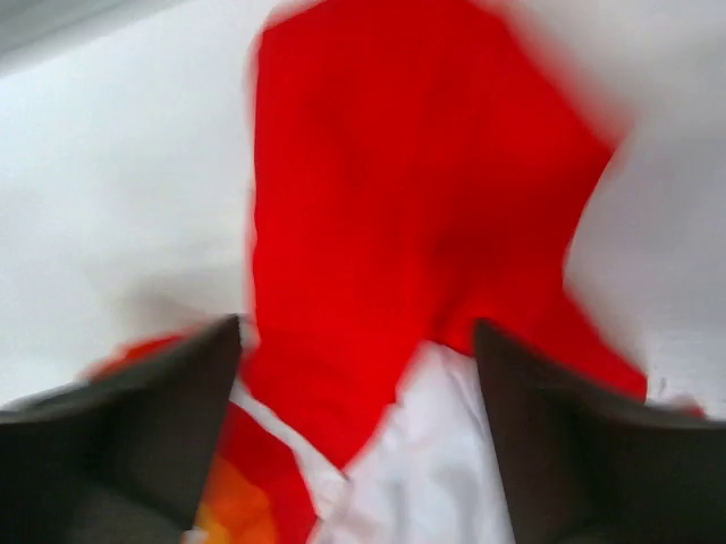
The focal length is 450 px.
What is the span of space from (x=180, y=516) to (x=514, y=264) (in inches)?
8.36

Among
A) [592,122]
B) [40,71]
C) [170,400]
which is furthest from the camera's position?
[40,71]

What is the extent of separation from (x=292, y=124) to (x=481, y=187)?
0.411 ft

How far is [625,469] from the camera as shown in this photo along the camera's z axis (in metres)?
0.061

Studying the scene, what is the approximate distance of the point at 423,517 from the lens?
11.44 inches

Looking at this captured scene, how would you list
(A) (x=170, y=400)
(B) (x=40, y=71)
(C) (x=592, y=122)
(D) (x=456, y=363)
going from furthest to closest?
1. (B) (x=40, y=71)
2. (D) (x=456, y=363)
3. (C) (x=592, y=122)
4. (A) (x=170, y=400)

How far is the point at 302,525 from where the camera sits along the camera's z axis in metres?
0.333

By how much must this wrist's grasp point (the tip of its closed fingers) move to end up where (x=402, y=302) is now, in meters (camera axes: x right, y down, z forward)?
(0.024, 0.002, 0.138)

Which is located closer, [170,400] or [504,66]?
[170,400]

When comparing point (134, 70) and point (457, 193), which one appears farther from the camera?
point (134, 70)

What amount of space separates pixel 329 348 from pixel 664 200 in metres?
0.219

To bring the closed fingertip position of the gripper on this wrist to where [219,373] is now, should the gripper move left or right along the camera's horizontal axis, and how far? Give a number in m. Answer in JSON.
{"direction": "left", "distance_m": 0.040}

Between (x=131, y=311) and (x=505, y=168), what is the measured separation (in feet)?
1.026

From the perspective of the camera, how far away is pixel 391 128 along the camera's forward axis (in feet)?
0.882

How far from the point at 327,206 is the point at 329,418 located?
0.486ft

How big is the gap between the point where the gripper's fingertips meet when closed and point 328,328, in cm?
15.7

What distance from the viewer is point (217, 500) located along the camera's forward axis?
32.2 centimetres

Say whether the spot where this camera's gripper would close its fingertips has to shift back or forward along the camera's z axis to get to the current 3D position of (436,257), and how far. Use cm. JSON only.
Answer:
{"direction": "forward", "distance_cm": 12.8}

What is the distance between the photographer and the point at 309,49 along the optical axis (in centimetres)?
26.9

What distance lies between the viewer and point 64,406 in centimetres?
7.3

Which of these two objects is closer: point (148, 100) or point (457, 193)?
point (457, 193)

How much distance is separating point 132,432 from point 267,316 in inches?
9.05

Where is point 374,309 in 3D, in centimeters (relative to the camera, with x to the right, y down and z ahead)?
(0.1, 2.7, 29.3)

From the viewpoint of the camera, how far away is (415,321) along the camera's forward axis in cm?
28.7

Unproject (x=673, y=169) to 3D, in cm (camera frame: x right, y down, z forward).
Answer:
(15.9, -5.3, 23.4)

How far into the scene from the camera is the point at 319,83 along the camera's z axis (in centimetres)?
27.1

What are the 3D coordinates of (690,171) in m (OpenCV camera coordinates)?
(0.167, -0.051, 0.232)
